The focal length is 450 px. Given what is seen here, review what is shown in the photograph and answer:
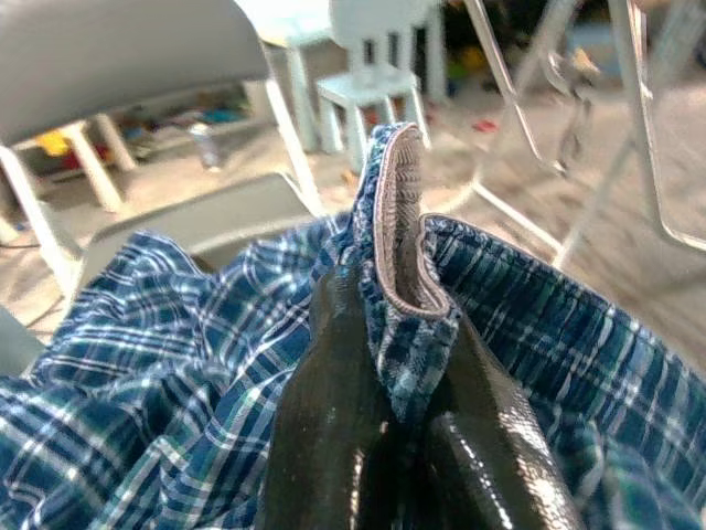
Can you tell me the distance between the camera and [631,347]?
11.3 cm

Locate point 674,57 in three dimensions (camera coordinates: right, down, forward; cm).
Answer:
(55.6, -35.9, 77.8)

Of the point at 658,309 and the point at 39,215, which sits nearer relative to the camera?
the point at 39,215

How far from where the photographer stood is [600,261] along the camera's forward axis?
3.609 feet

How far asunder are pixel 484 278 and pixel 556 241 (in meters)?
1.118

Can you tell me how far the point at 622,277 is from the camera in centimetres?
104.5

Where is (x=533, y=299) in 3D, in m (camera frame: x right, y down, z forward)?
(0.043, 0.009, 0.110)

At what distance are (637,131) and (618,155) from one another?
6.7cm

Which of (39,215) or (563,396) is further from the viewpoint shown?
(39,215)

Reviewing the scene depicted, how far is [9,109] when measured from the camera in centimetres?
68.2

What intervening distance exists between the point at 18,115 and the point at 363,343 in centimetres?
85.0

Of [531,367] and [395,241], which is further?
[531,367]

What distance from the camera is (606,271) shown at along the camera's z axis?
107.0 cm

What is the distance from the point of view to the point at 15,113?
0.686 meters

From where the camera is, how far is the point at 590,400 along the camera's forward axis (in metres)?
0.112

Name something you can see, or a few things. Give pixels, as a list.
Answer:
- plaid cloth [166,363]

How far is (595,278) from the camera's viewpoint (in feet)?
3.461

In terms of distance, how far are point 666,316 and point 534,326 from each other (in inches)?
40.79
